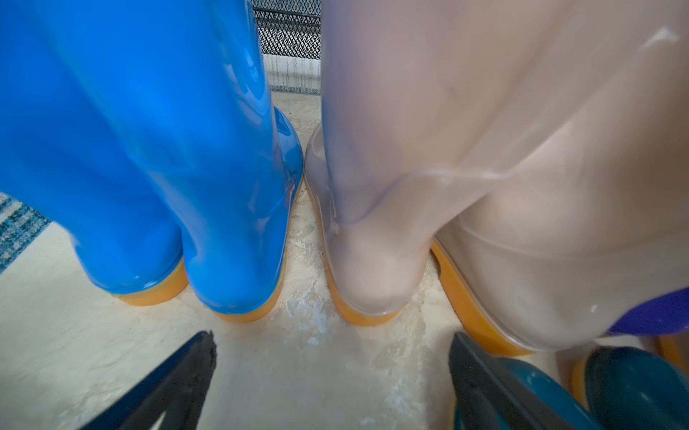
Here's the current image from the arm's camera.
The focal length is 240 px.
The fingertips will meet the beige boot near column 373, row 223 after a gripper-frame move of 19 mm to the right, 30 mm up and 38 mm forward.
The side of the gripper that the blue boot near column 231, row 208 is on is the left.
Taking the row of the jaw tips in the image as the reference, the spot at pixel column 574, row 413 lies below it.
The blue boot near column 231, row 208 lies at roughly 112 mm from the camera.
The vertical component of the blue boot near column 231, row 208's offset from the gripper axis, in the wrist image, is 38 mm up.
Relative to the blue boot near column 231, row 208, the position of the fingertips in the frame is lower.
